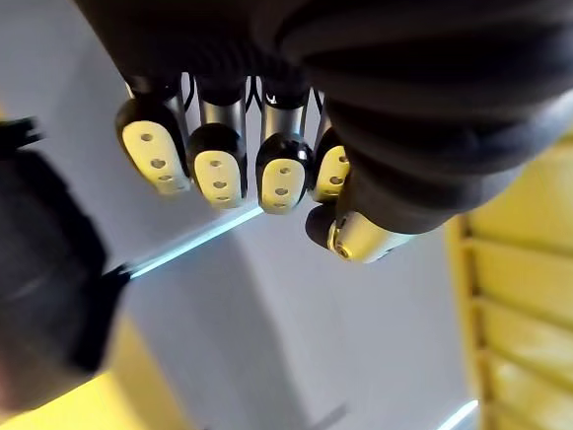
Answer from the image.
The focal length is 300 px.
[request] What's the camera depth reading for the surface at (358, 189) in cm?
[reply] Around 9 cm
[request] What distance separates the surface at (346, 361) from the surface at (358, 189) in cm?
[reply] Around 116 cm
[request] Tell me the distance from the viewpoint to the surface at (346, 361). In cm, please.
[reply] Around 110 cm
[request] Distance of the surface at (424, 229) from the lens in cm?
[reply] Around 9 cm
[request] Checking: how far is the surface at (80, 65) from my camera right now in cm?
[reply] Around 63 cm
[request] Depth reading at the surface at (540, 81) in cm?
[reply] Around 4 cm
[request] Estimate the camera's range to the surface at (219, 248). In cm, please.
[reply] Around 82 cm
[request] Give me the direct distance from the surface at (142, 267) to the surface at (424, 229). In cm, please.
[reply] Around 77 cm
